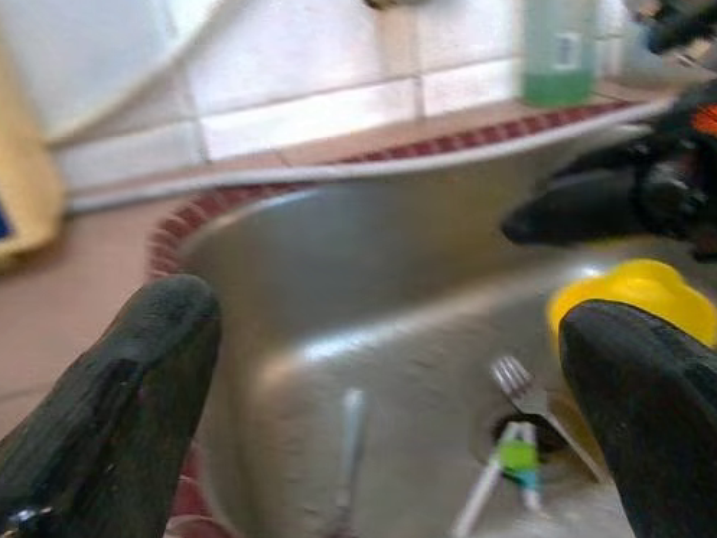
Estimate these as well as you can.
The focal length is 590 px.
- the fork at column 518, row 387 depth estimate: 43.0 centimeters
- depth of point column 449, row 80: 52.2 centimeters
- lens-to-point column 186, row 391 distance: 8.6 centimeters
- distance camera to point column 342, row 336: 46.2 centimeters
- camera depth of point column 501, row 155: 44.7 centimeters
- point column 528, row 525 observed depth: 12.1 centimeters
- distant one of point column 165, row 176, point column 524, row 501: Point column 165, row 176
